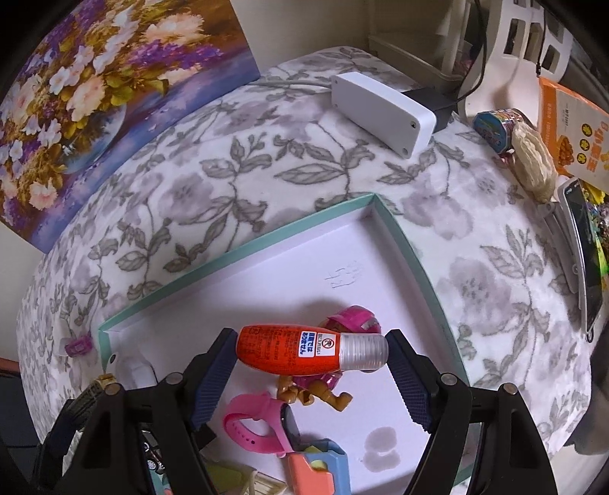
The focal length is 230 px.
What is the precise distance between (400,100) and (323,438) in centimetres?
28.6

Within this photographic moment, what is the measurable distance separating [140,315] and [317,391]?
0.18 m

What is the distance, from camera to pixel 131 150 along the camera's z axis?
26.2 centimetres

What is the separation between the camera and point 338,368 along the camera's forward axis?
9.8 centimetres

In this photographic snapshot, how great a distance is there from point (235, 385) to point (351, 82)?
0.29 m

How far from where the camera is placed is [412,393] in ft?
0.24

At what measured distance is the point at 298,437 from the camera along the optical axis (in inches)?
5.07

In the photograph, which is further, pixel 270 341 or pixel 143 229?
pixel 143 229

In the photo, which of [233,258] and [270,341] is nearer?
[270,341]

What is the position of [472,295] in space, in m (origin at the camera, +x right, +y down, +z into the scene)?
(0.131, 0.022, 0.154)

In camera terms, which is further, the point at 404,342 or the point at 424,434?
the point at 424,434

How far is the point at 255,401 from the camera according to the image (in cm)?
11.8

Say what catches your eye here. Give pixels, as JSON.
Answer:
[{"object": "phone", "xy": [582, 259]}, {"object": "clear cap", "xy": [364, 352]}, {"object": "tape roll", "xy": [499, 126]}, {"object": "orange packet", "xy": [571, 130]}, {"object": "pink watch", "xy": [263, 423]}]

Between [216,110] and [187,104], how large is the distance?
0.06 meters

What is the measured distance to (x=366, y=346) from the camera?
0.10 metres

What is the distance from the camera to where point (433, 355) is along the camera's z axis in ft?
0.48

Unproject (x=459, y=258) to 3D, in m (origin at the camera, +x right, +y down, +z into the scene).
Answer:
(0.123, -0.008, 0.163)

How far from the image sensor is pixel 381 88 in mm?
167
